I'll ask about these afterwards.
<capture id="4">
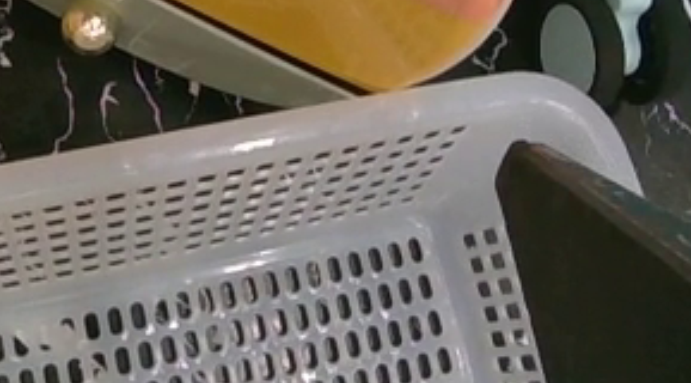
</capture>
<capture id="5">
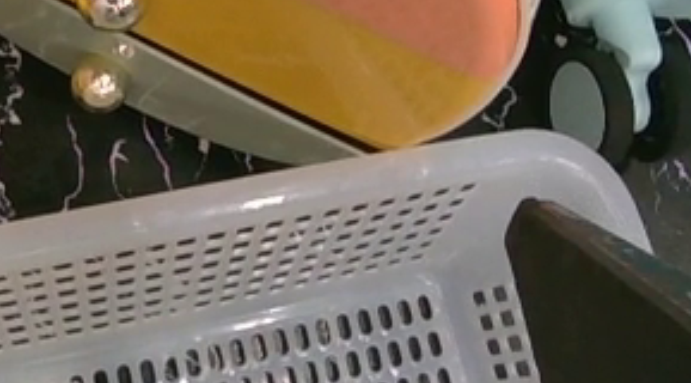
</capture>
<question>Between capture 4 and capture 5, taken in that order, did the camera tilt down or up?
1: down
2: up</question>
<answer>2</answer>
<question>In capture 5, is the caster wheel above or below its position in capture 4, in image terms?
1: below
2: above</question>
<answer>1</answer>
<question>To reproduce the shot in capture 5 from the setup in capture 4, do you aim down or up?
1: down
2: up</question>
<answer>2</answer>
